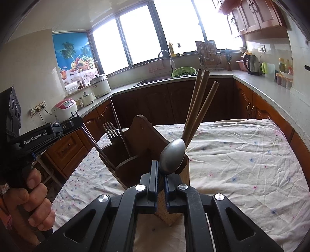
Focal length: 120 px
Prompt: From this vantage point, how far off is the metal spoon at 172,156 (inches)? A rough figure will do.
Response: 4 inches.

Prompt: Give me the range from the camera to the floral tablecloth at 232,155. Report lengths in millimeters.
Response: Its depth is about 270 millimeters.

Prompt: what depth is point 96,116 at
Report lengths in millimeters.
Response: I'd say 1175 millimeters.

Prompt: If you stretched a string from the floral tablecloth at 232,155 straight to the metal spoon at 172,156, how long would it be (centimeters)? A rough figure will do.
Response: Estimated: 26 centimeters.

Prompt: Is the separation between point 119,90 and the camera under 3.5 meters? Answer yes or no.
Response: Yes.

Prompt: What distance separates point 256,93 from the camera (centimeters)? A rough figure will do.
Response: It's 51 centimeters away.

